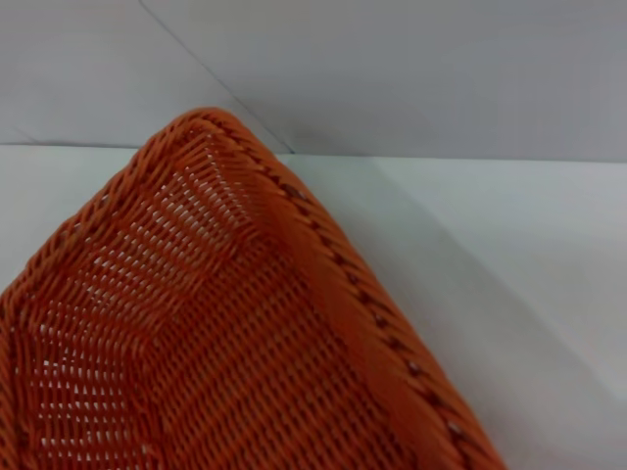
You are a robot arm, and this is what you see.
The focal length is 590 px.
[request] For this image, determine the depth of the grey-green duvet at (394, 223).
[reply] This image doesn't seem to have a grey-green duvet in it.
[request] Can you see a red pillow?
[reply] nope
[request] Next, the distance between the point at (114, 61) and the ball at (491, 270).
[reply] There isn't a ball in this view.
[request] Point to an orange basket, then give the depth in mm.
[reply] (207, 334), 375 millimeters
